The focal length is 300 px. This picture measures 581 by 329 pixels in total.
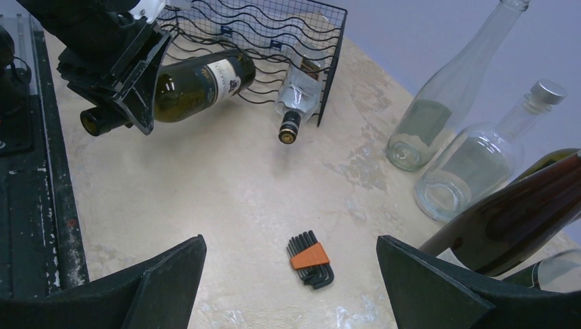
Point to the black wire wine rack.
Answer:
[274, 28]

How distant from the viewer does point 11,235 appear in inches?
13.68

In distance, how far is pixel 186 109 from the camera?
0.404 meters

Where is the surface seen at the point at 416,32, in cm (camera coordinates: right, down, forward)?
(28.0, -31.5, 68.5)

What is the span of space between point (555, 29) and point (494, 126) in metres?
0.247

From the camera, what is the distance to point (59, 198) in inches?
15.41

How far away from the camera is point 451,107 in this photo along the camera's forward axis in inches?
17.55

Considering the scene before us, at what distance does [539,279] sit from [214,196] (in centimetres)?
41.3

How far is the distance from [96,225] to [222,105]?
29.3cm

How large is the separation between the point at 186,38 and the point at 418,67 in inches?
21.60

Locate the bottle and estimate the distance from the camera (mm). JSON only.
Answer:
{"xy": [199, 81], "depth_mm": 414}

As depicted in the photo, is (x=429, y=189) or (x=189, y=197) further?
(x=429, y=189)

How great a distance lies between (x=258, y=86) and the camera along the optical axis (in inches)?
24.40

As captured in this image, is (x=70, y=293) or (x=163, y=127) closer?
(x=70, y=293)

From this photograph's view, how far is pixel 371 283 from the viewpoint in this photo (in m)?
0.400

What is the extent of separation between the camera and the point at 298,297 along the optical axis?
37.0 cm

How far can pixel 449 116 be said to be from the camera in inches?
17.87

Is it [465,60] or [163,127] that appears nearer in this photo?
[465,60]

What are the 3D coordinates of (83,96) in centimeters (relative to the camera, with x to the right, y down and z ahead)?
(-23.3, -7.9, 32.3)
